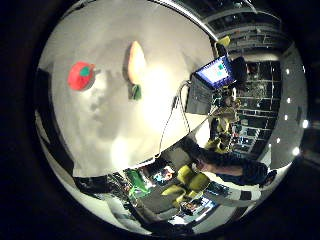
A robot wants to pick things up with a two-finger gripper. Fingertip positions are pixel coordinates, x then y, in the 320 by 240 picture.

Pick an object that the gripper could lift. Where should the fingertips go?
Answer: [[124, 67], [146, 70]]

